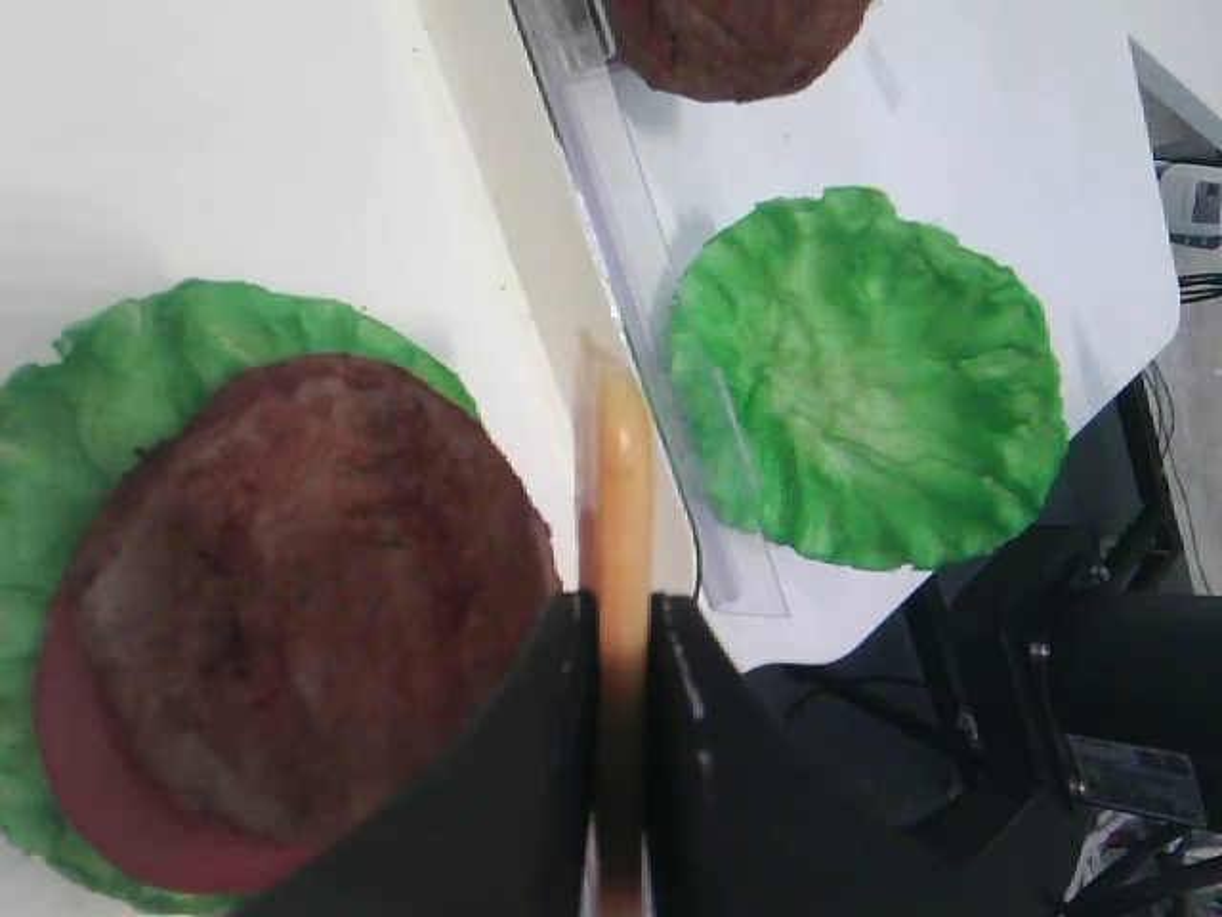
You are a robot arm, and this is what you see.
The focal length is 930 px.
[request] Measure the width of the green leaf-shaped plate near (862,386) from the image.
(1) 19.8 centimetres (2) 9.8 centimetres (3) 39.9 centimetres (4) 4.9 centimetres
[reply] 2
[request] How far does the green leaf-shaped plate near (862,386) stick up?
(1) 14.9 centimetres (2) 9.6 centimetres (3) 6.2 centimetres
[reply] 2
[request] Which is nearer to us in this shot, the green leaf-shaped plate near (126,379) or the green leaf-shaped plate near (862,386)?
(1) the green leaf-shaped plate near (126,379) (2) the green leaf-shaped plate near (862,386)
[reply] 1
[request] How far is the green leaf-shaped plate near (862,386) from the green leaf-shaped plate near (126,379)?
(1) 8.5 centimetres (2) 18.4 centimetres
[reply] 2
